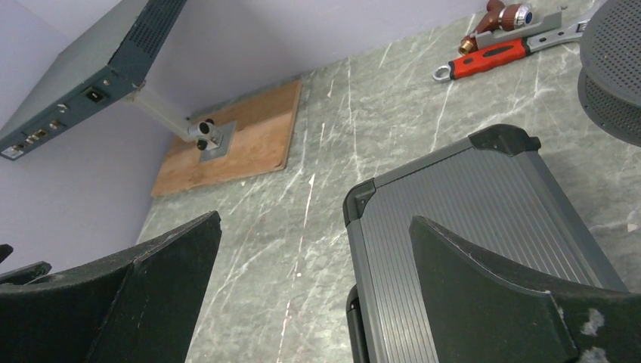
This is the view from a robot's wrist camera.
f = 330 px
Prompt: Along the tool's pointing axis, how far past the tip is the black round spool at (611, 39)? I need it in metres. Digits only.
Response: 0.25

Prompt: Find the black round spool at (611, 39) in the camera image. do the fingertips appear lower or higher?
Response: Lower.

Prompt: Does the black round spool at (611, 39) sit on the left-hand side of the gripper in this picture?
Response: No.

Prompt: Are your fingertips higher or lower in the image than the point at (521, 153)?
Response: Lower.

